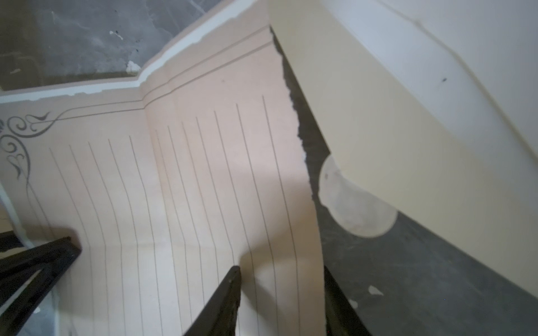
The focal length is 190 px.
The paper at pixel column 163, row 170 within 4.9 cm of the fingers' ends?
1. Yes
2. No
Answer:
2
